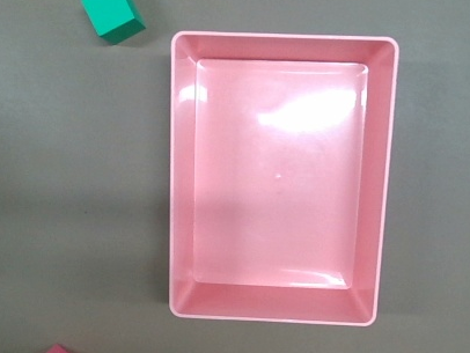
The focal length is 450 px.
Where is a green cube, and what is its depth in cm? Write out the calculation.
Pixel: (114, 14)
Endpoints: (91, 23), (133, 2)
Apparent span = sqrt((133 - 91)^2 + (23 - 2)^2) = 47 px
True span: about 5.4 cm
Depth = focal length * true span / apparent span = 450 * 5.4 / 47 = 51.7 cm
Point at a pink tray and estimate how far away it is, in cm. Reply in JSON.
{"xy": [283, 116], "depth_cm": 57.8}
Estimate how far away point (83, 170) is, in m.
0.60
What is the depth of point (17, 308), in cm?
64.2
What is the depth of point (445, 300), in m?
0.61
